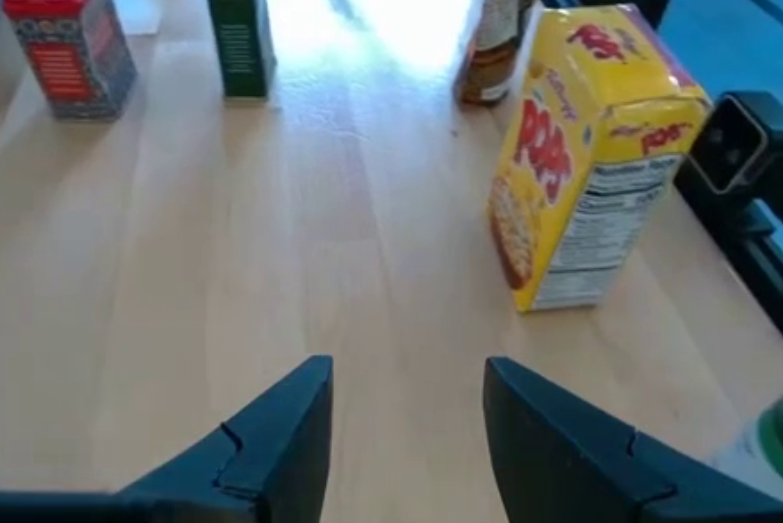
Which side should I shove the yellow cereal box near <607, 120> from, left or right, so it slides out of the frame across the more distant side edge?
right
Which side should I shove the yellow cereal box near <607, 120> from, right or left, so it slides out of the frame across the more distant side edge?
right
